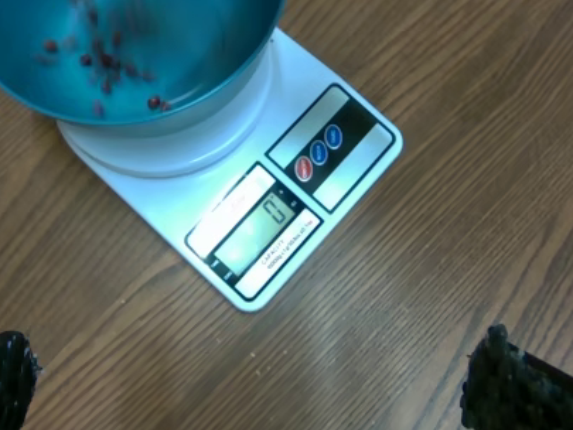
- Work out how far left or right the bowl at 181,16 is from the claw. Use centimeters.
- 5 centimeters to the left
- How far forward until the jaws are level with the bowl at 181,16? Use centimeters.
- ~24 centimeters
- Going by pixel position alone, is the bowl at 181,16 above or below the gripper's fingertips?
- above
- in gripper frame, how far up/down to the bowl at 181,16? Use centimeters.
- 5 centimeters up
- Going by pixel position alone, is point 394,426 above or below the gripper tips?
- below
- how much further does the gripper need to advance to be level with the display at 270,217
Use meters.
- ~0.18 meters
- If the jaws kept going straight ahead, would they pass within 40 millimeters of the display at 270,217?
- no
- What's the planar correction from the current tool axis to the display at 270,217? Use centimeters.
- 1 centimeter to the right, 6 centimeters down
